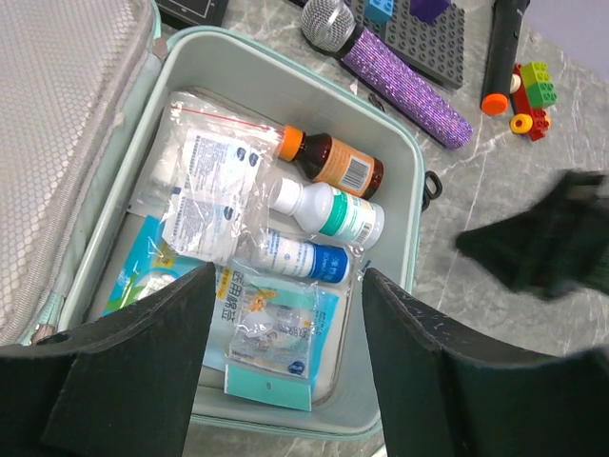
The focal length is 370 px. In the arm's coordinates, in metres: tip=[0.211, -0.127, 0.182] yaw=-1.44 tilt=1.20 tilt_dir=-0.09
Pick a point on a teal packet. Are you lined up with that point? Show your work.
Teal packet: pixel (271, 343)
Spot straight below the gripper: (201, 297)
Error right in the image ≈ 0.053 m
Error up in the image ≈ -0.031 m
Image right, in the arm's axes = (cos(yaw), sin(yaw)) = (cos(-1.44), sin(-1.44)) = (0.130, -0.991)
Image up, in the arm's axes = (-sin(yaw), cos(yaw)) = (0.991, 0.130)
Move = error right * image right + error up * image up = 0.053 * (0.130, -0.991) + (-0.031) * (0.991, 0.130) = (-0.024, -0.057) m
Goal = tip + move = (0.211, -0.127) + (-0.024, -0.057) = (0.187, -0.184) m
Length of the move = sqrt((-0.024)^2 + (-0.057)^2) = 0.062 m
Lined up (within 0.02 m)? 0.062 >= 0.02, so no
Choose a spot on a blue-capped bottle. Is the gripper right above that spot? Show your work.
Blue-capped bottle: pixel (304, 257)
Spot straight below the gripper: (201, 297)
Error right in the image ≈ 0.079 m
Error up in the image ≈ 0.036 m
Image right, in the arm's axes = (cos(yaw), sin(yaw)) = (cos(-1.44), sin(-1.44)) = (0.130, -0.991)
Image up, in the arm's axes = (-sin(yaw), cos(yaw)) = (0.991, 0.130)
Move = error right * image right + error up * image up = 0.079 * (0.130, -0.991) + 0.036 * (0.991, 0.130) = (0.046, -0.074) m
Goal = tip + move = (0.211, -0.127) + (0.046, -0.074) = (0.257, -0.201) m
Length of the move = sqrt(0.046^2 + (-0.074)^2) = 0.087 m
Lined up (within 0.02 m)? 0.087 >= 0.02, so no
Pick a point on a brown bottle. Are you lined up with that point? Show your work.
Brown bottle: pixel (333, 164)
Spot straight below the gripper: (201, 297)
Error right in the image ≈ 0.100 m
Error up in the image ≈ 0.119 m
Image right, in the arm's axes = (cos(yaw), sin(yaw)) = (cos(-1.44), sin(-1.44)) = (0.130, -0.991)
Image up, in the arm's axes = (-sin(yaw), cos(yaw)) = (0.991, 0.130)
Move = error right * image right + error up * image up = 0.100 * (0.130, -0.991) + 0.119 * (0.991, 0.130) = (0.131, -0.084) m
Goal = tip + move = (0.211, -0.127) + (0.131, -0.084) = (0.342, -0.211) m
Length of the move = sqrt(0.131^2 + (-0.084)^2) = 0.156 m
Lined up (within 0.02 m)? 0.156 >= 0.02, so no
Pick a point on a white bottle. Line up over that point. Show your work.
White bottle: pixel (328, 209)
Spot straight below the gripper: (201, 297)
Error right in the image ≈ 0.095 m
Error up in the image ≈ 0.076 m
Image right, in the arm's axes = (cos(yaw), sin(yaw)) = (cos(-1.44), sin(-1.44)) = (0.130, -0.991)
Image up, in the arm's axes = (-sin(yaw), cos(yaw)) = (0.991, 0.130)
Move = error right * image right + error up * image up = 0.095 * (0.130, -0.991) + 0.076 * (0.991, 0.130) = (0.088, -0.084) m
Goal = tip + move = (0.211, -0.127) + (0.088, -0.084) = (0.299, -0.211) m
Length of the move = sqrt(0.088^2 + (-0.084)^2) = 0.122 m
Lined up before moving (within 0.02 m)? 0.122 >= 0.02, so no
